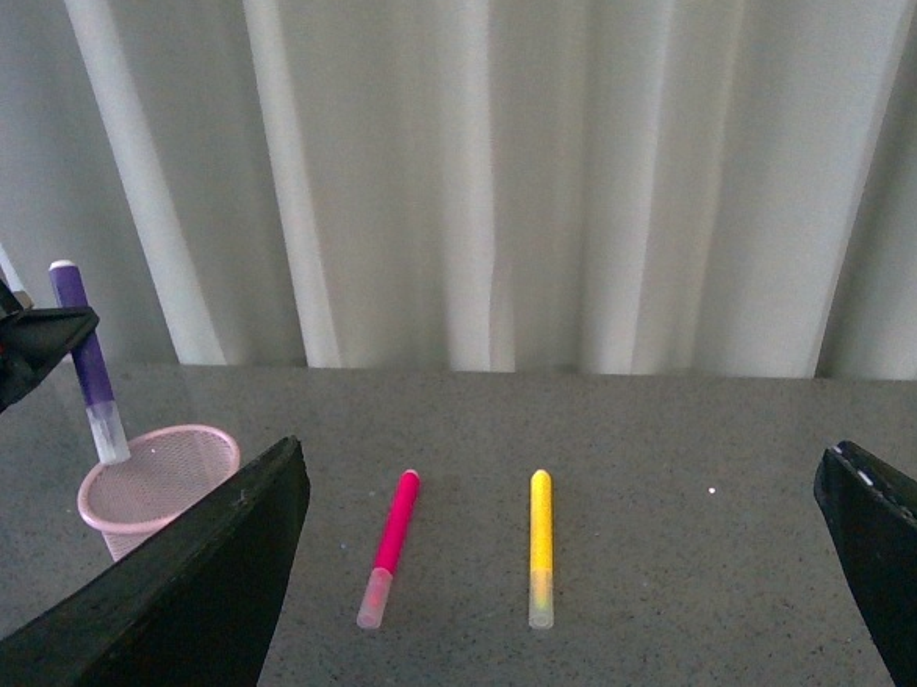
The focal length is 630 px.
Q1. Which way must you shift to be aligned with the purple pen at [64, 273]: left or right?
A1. To reach the purple pen at [64, 273], the hand has to go left.

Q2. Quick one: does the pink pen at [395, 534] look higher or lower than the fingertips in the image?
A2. The pink pen at [395, 534] is lower in the image.

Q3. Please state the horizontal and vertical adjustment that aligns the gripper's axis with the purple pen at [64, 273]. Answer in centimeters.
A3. To center the purple pen at [64, 273] on the tool axis, the gripper moves 25.4 cm left and 8.1 cm down.

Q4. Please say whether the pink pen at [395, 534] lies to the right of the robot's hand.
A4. nope

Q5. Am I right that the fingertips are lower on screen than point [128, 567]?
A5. Nope.

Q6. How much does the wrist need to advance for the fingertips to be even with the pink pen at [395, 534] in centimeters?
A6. The axial distance from the jaws to the pink pen at [395, 534] is 23.5 cm.

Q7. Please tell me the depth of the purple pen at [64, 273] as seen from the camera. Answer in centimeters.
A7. From the viewpoint of this photo, the purple pen at [64, 273] is 34.7 cm away.

